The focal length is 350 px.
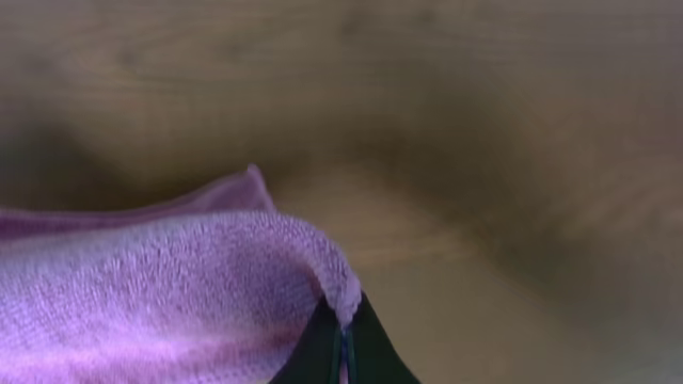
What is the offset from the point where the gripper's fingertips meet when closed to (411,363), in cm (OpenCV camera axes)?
(6.1, 10.9, 19.2)

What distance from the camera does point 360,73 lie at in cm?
36.3

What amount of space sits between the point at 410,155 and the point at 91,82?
327 millimetres

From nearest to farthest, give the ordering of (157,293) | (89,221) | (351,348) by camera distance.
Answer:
(351,348) → (157,293) → (89,221)

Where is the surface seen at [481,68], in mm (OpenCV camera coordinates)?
(155, -132, 374)

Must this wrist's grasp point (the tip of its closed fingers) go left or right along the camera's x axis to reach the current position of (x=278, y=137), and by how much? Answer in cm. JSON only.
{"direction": "left", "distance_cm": 5.9}

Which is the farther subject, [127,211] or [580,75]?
[580,75]

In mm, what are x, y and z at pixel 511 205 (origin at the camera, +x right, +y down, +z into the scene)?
(167, 14, 332)

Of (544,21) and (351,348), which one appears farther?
(544,21)

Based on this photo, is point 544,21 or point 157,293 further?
point 544,21

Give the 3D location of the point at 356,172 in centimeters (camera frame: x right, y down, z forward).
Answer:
(1.8, -1.7, 33.2)

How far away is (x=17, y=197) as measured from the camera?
30.7 centimetres

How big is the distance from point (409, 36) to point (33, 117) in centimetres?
38.8

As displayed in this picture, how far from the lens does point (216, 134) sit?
0.335m

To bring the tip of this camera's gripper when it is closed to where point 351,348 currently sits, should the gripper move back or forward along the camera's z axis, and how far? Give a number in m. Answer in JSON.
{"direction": "back", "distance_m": 0.028}

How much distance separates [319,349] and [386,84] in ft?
1.088

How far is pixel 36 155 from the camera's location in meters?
0.319

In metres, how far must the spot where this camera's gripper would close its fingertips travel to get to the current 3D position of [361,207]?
0.230

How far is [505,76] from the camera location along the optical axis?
1.222 feet

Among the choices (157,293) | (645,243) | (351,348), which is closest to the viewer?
(351,348)

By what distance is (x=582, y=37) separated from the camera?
39.4 cm

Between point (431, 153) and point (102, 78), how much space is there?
13.32 inches

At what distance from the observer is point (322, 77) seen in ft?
1.180

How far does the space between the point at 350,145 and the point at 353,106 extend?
0.044 metres

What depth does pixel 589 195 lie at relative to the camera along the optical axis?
1.113 feet

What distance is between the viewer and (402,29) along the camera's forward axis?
0.383 m
